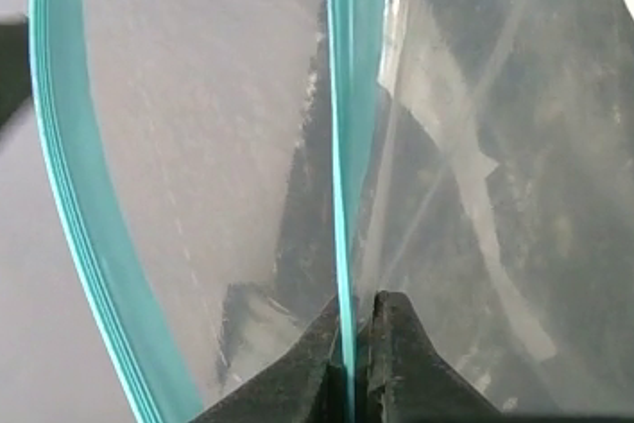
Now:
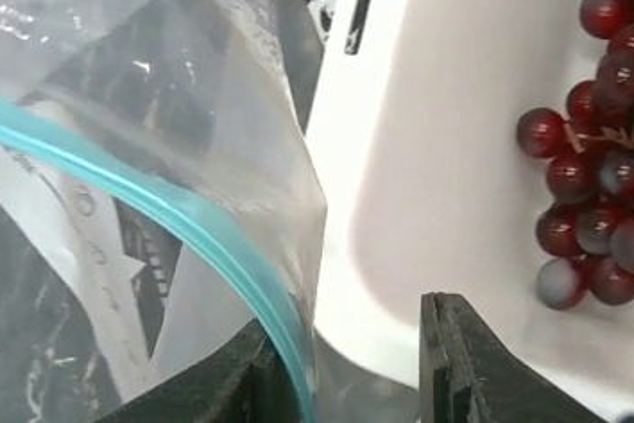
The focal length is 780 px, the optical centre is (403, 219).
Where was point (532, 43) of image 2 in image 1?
out of view
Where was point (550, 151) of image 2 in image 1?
out of view
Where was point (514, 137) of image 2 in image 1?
out of view
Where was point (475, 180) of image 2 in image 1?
out of view
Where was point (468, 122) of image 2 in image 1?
out of view
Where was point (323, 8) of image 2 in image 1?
out of view
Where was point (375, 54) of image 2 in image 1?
out of view
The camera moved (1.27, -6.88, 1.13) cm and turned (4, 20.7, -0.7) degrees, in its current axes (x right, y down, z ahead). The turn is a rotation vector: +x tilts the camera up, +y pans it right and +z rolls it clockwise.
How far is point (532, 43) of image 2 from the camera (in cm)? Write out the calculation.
Match in image 1: out of view, so can't triangulate
Depth ≈ 30.5 cm
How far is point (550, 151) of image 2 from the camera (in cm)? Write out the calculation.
Match in image 1: out of view, so can't triangulate
Depth ≈ 30.1 cm
